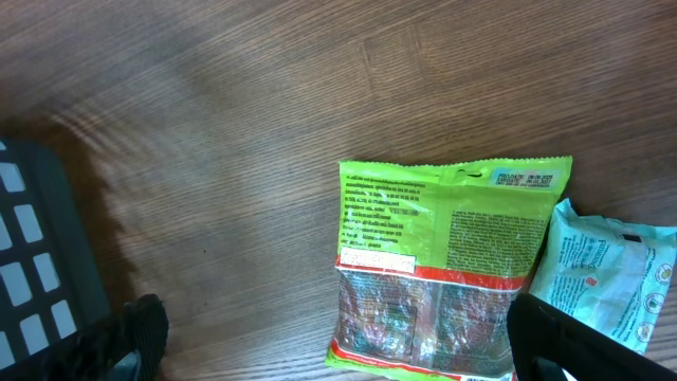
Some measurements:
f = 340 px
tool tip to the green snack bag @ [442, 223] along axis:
11.8 centimeters
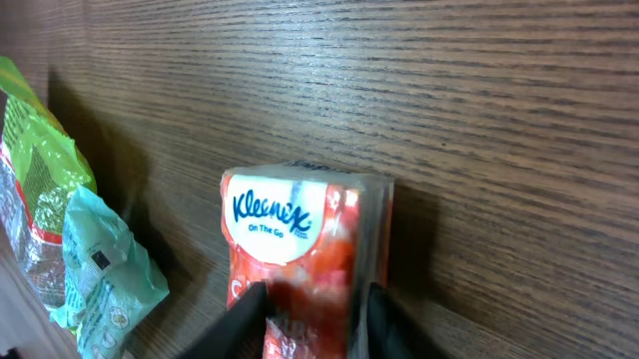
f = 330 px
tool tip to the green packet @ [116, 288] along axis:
4.8 centimeters
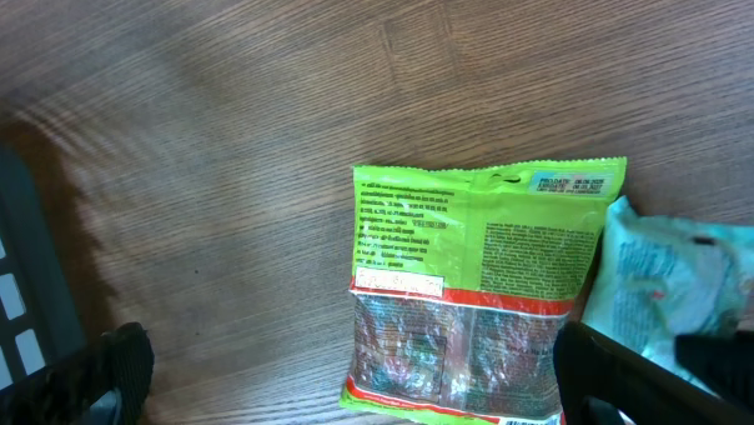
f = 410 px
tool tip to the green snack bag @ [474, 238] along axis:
11.9 centimeters
